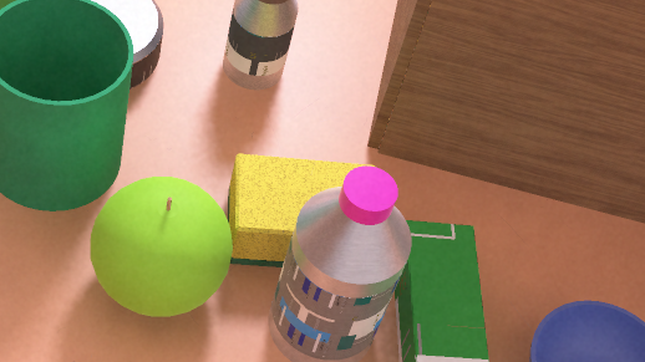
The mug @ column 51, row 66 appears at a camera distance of 34 inches.
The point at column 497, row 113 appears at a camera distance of 35 inches.
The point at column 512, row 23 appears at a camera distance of 32 inches.
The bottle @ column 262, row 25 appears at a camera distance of 35 inches.
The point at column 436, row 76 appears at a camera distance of 34 inches.
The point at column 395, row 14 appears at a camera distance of 40 inches.
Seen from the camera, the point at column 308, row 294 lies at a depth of 30 inches.
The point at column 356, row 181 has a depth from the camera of 29 inches.
